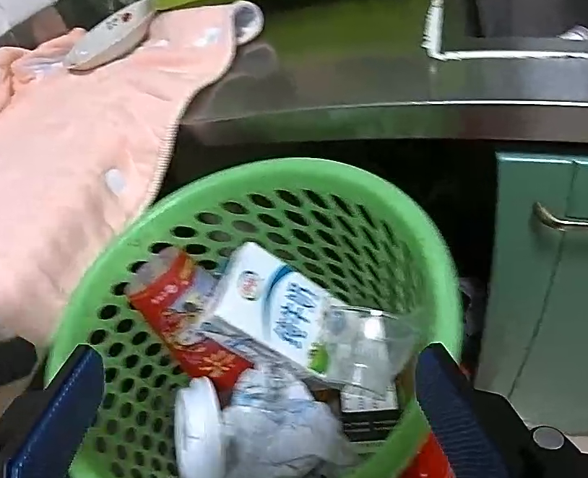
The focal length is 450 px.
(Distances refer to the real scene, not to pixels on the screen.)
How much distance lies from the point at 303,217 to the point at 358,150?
0.069 metres

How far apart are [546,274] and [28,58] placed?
88.1cm

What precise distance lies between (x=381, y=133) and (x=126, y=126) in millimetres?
236

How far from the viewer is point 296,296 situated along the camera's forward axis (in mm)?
314

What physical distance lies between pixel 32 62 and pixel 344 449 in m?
0.818

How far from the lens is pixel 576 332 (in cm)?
41.6

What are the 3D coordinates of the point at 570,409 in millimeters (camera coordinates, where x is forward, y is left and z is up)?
(562, -438, -265)

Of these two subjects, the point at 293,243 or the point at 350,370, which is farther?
the point at 293,243

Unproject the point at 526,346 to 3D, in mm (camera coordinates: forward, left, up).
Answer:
(466, -278, -127)

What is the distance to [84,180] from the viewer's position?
1.164ft

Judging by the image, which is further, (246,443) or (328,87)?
(328,87)

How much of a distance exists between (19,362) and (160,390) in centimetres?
21.4

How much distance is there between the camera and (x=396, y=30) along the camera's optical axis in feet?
1.213

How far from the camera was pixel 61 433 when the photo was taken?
0.268ft

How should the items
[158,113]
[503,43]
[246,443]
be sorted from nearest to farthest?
[246,443]
[503,43]
[158,113]

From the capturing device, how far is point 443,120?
289mm

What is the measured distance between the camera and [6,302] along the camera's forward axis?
0.285 m

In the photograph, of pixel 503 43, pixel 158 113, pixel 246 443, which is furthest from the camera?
pixel 158 113

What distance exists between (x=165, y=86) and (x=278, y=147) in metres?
0.141

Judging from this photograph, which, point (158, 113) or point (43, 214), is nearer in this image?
point (43, 214)

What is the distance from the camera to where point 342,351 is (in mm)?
312

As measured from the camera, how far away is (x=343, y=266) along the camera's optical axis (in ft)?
1.230

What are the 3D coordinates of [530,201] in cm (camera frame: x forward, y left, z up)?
(31.3, -18.6, 2.8)
